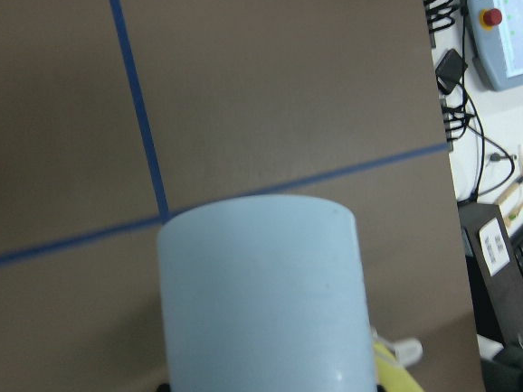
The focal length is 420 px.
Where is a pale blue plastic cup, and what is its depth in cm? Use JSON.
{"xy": [264, 297], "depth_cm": 11.9}
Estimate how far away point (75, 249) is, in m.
0.40
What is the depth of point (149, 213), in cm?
42.4
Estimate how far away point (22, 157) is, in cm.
37.9
